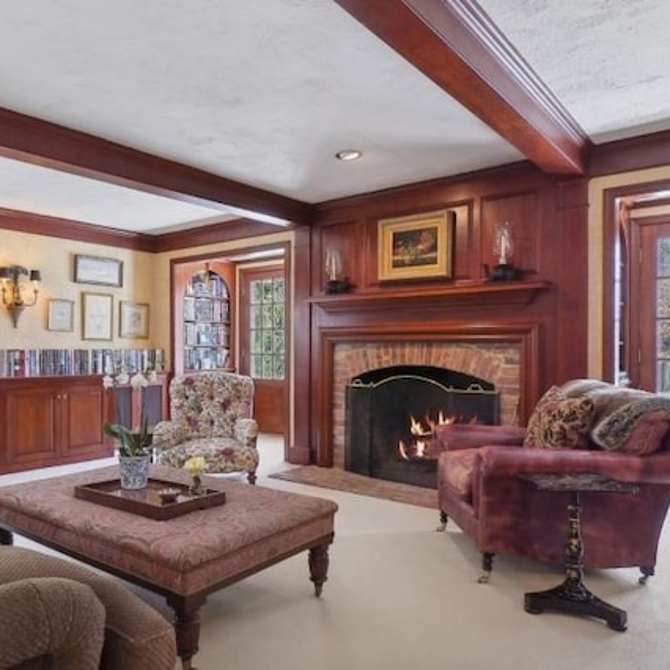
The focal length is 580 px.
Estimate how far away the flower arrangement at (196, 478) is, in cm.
258.5
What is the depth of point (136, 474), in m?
2.713
